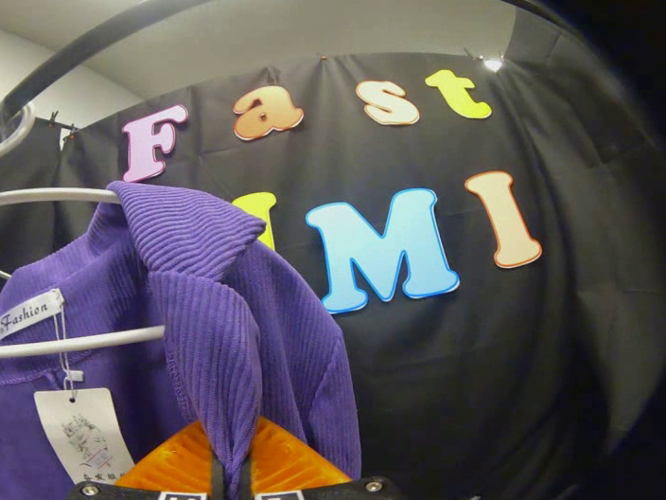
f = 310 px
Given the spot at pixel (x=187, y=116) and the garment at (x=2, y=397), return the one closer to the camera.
The garment at (x=2, y=397)
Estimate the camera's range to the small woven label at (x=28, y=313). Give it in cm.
9.5 cm
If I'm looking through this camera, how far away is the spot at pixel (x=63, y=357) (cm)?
10.2 cm
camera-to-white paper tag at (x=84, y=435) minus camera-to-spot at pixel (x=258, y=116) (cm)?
-74.3 cm
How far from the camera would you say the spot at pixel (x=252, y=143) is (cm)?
81.9 cm
